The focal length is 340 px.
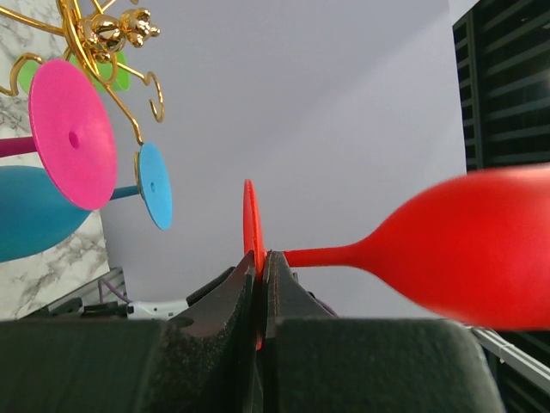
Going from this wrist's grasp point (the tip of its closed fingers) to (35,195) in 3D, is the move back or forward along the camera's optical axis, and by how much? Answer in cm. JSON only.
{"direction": "forward", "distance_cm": 11.3}

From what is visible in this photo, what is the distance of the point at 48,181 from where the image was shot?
27.2 cm

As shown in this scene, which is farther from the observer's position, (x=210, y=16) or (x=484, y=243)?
(x=210, y=16)

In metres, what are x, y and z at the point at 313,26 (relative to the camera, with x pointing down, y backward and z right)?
(-0.466, -0.845, 0.089)

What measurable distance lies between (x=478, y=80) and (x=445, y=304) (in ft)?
8.696

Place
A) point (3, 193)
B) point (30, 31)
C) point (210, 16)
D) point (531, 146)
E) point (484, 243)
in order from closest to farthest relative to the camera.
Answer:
point (484, 243), point (3, 193), point (30, 31), point (210, 16), point (531, 146)

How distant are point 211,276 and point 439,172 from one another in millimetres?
655

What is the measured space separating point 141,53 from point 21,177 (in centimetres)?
69.2

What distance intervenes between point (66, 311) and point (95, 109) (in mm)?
552

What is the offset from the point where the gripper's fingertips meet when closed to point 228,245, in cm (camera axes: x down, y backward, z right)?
(7.1, -72.7, -12.3)

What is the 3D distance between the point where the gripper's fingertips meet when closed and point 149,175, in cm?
16.9

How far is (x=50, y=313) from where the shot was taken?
572mm

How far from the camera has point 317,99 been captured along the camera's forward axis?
85.6cm

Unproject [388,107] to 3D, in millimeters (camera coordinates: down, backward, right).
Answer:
(-264, -860, 282)

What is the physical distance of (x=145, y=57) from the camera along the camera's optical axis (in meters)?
0.837

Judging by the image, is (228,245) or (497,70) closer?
(228,245)

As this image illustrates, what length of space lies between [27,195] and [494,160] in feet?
8.863

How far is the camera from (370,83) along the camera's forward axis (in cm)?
85.5

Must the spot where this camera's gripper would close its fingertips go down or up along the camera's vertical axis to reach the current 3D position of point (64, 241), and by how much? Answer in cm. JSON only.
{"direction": "down", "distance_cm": 4.1}

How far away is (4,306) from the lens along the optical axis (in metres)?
0.490

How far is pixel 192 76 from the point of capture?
2.773 feet

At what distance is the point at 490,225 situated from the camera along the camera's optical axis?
135 mm

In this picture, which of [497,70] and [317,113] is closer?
[317,113]

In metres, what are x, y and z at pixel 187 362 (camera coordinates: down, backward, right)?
(0.018, -0.041, -0.011)

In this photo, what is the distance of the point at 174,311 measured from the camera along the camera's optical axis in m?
0.574

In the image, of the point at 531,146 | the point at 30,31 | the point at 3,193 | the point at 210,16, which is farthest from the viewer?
the point at 531,146

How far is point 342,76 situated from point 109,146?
2.508 ft
